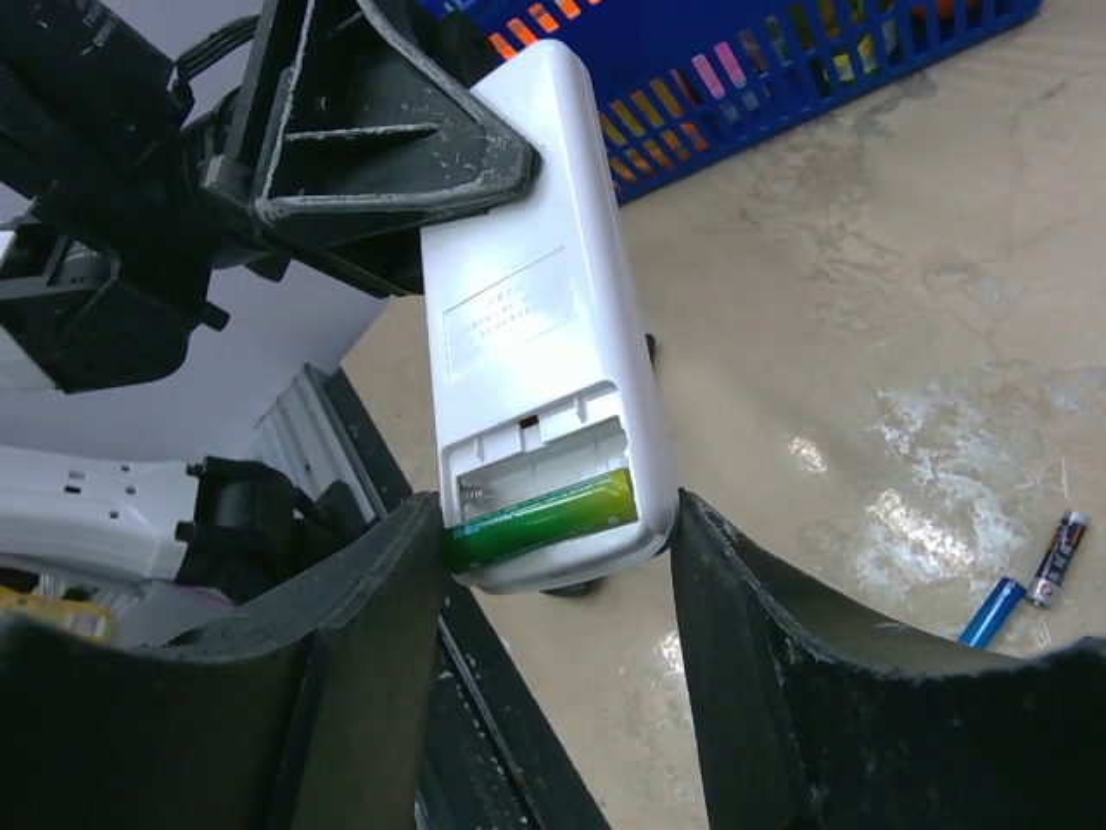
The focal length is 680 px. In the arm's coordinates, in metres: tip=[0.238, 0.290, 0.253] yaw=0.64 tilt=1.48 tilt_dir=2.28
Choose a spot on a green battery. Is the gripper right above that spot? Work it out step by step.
Green battery: at (584, 509)
Going straight down, the gripper lands at: (560, 507)
Gap right in the picture ~ 0.013 m
Gap up in the picture ~ -0.009 m
Picture right, in the arm's axes = (cos(yaw), sin(yaw)) = (cos(0.64), sin(0.64)) = (0.802, 0.597)
Picture up, in the arm's axes = (-sin(yaw), cos(yaw)) = (-0.597, 0.802)
Move = gap right * picture right + gap up * picture up = 0.013 * (0.802, 0.597) + (-0.009) * (-0.597, 0.802) = (0.016, 0.001) m
Goal = tip + move = (0.238, 0.290) + (0.016, 0.001) = (0.254, 0.291) m
Length of the move = sqrt(0.016**2 + 0.001**2) = 0.016 m
Lined up (within 0.02 m)? 0.016 < 0.02, so yes
